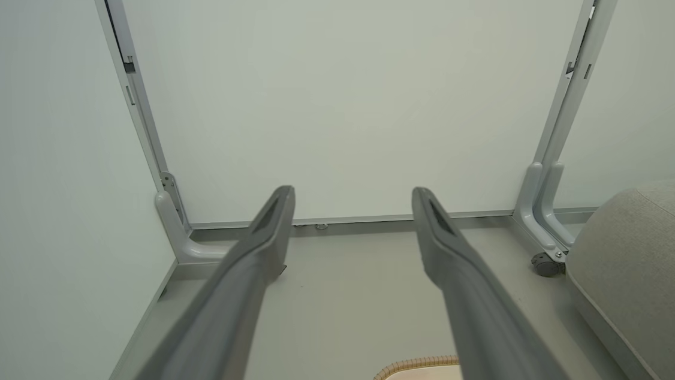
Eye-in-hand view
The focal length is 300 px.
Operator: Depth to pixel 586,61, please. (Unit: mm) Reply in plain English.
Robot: From the viewpoint of this photo, pixel 586,61 is 660mm away.
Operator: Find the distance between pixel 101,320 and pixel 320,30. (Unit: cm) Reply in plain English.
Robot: The distance separating pixel 101,320 and pixel 320,30 is roughly 64cm.
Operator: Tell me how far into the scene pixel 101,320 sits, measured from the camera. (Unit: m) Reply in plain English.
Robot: Seen from the camera, pixel 101,320 lies at a depth of 0.45m.
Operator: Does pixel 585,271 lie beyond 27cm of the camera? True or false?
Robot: True.
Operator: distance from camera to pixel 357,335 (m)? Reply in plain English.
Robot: Pixel 357,335 is at a depth of 0.62m.
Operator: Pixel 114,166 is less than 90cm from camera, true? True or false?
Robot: True.
